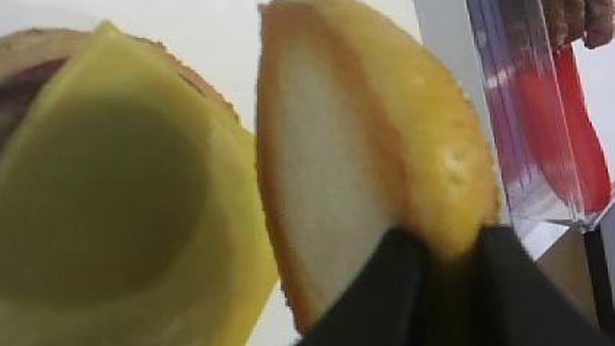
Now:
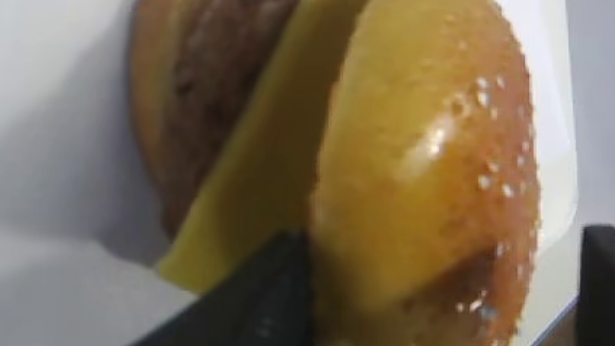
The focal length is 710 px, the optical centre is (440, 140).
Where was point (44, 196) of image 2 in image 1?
out of view
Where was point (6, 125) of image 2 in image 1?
out of view
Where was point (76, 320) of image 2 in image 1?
out of view
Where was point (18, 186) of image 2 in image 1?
out of view
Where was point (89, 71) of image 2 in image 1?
out of view
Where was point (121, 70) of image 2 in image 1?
out of view
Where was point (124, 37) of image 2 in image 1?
out of view
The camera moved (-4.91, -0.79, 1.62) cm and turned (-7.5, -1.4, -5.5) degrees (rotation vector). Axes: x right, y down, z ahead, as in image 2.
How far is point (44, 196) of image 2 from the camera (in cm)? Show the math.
Match in image 1: out of view, so can't triangulate
Depth by eye ~ 15.6 cm
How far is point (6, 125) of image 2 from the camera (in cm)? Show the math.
Match in image 1: out of view, so can't triangulate
Depth by eye ~ 14.9 cm
